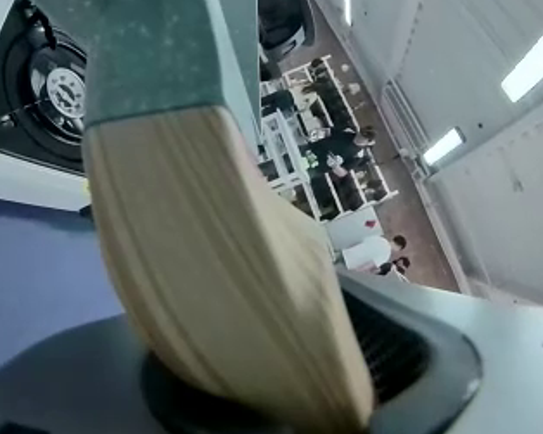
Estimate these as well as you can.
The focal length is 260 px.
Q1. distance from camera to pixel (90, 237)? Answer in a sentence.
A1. Pixel (90, 237) sits 0.35 m from the camera.

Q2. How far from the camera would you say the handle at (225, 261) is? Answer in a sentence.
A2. The range from the camera to the handle at (225, 261) is 0.06 m.

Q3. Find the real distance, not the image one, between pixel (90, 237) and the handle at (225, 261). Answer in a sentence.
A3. The straight-line distance between pixel (90, 237) and the handle at (225, 261) is 0.38 m.

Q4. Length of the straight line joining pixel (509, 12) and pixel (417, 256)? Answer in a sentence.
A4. Pixel (417, 256) lies at a distance from pixel (509, 12) of about 3.55 m.

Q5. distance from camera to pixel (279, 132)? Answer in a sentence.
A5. The distance from the camera to pixel (279, 132) is 2.87 m.

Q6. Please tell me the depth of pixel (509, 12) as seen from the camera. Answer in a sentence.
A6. The estimated depth of pixel (509, 12) from the camera is 1.11 m.

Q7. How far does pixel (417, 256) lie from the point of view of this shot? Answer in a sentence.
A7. In camera coordinates, pixel (417, 256) has a depth of 3.89 m.

